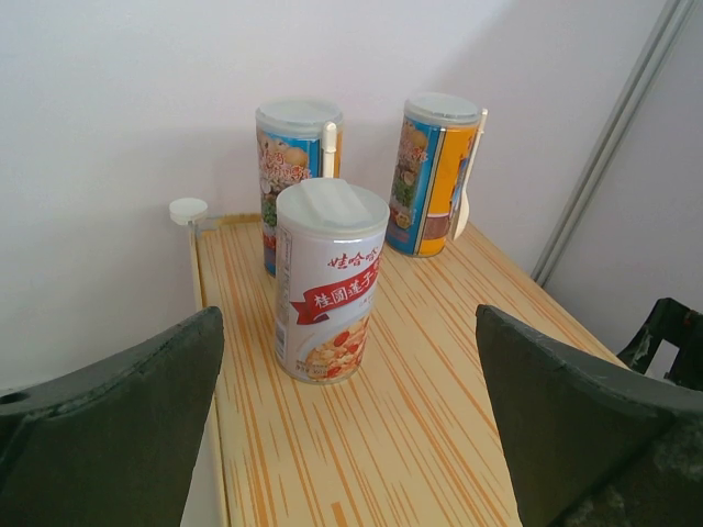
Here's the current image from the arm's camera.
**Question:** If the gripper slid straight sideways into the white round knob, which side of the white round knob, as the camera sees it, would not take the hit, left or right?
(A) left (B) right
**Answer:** A

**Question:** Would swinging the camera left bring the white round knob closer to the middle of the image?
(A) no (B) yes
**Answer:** B

